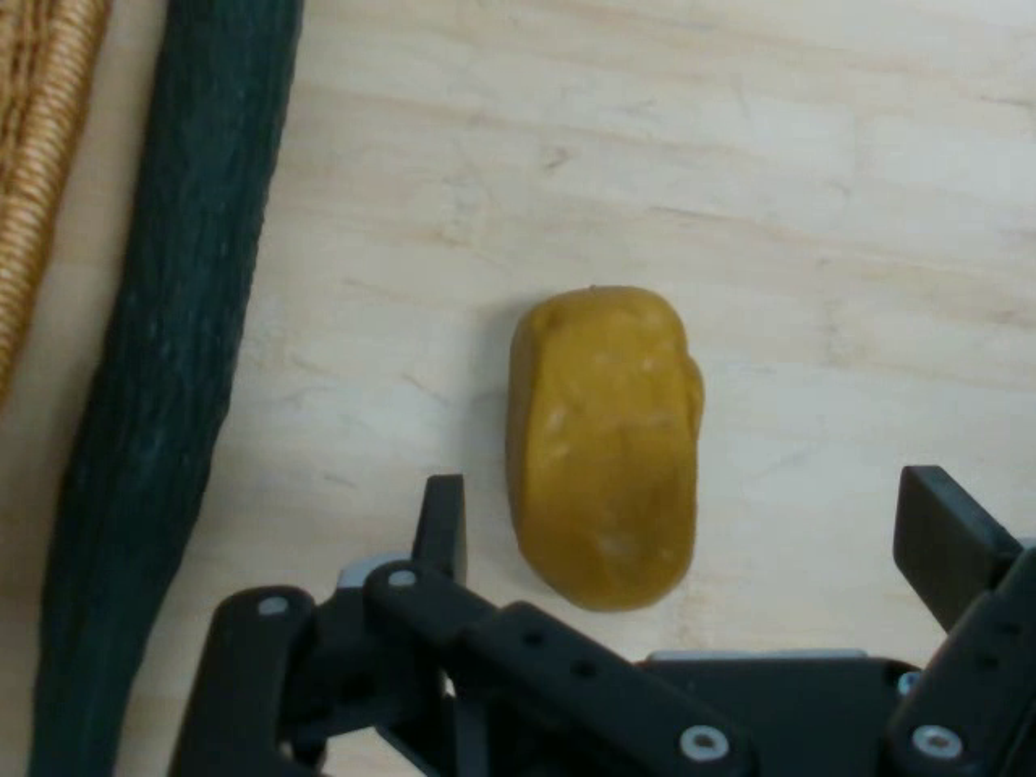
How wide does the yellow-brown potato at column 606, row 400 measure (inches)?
approximately 2.1 inches
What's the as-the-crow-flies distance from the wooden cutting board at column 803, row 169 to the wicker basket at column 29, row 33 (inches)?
approximately 10.0 inches
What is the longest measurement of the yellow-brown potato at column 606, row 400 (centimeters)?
approximately 9.1 centimeters
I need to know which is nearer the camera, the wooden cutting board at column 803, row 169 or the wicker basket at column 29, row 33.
the wicker basket
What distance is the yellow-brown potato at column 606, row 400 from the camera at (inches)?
approximately 10.4 inches
